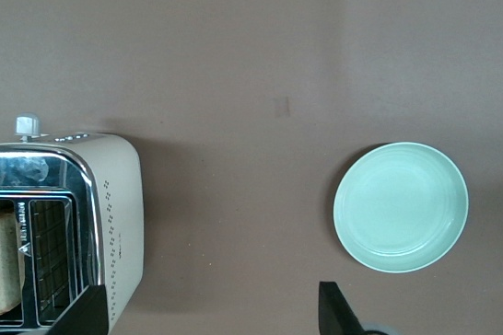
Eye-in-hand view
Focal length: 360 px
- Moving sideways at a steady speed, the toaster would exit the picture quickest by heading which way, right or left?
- left
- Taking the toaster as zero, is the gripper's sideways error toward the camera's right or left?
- right
